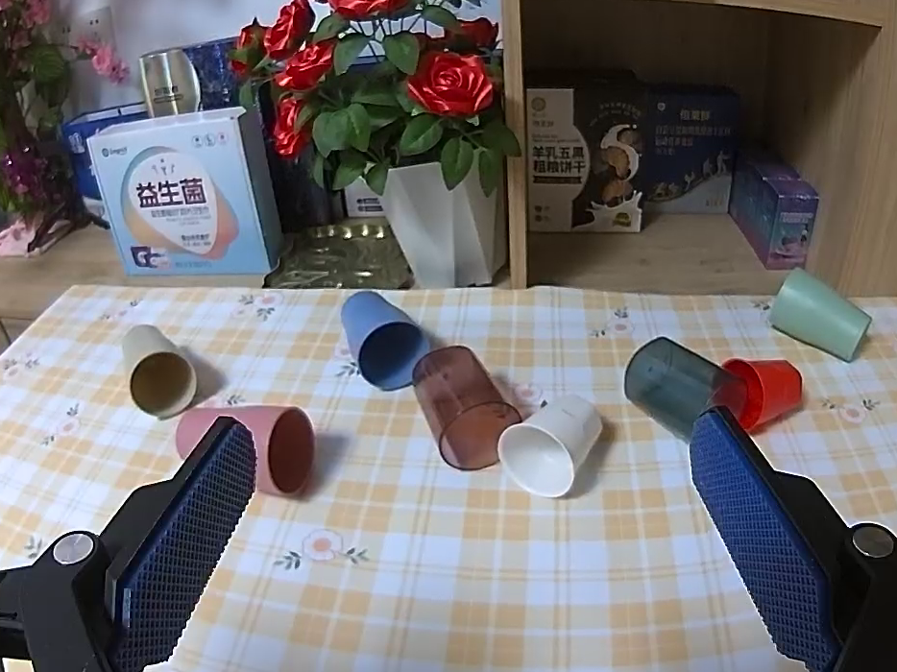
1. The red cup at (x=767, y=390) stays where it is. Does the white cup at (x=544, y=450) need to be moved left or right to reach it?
right
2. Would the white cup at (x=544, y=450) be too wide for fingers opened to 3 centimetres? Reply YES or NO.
YES
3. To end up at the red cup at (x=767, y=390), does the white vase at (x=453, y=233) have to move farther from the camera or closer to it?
closer
